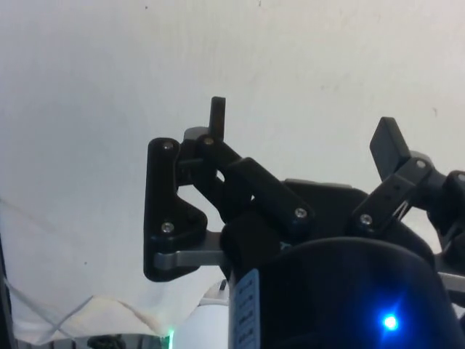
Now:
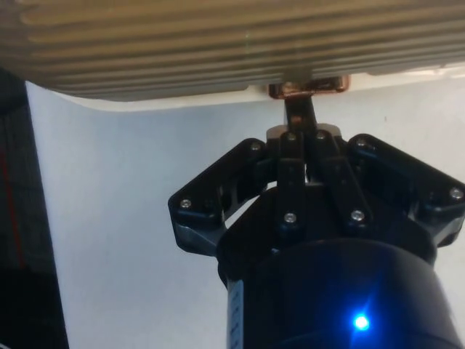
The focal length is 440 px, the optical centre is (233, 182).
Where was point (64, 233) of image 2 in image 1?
out of view
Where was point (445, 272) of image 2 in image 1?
[341, 106]
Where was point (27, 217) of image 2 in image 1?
out of view
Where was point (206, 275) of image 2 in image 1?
[135, 100]
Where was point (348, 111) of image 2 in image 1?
out of view
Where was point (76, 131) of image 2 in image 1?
out of view
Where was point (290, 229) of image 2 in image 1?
moved
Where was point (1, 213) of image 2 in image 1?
out of view
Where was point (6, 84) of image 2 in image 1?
out of view
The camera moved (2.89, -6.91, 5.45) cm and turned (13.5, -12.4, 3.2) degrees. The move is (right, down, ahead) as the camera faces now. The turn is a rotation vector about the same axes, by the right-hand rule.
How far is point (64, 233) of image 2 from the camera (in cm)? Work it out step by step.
In image 1: out of view, so can't triangulate
Depth by eye ≈ 48.5 cm
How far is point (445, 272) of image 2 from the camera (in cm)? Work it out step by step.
In image 1: (341, 106)
Lens distortion: small
Without the rotation = (341, 106) rotated by (-13.5, 12.4, -3.2) degrees = (445, 200)
Shift in y = 200 − 272 = -72 px
Pixels from centre = 200 − 182 = 18 px
Depth = (focal length × move down − pixels from centre × move ahead) ÷ shift = (440 × (-6.91) − 18 × 5.45) ÷ (-72) = (-3040.4 − 98.1) ÷ (-72) = -3138.5 ÷ (-72) = 43.6 cm
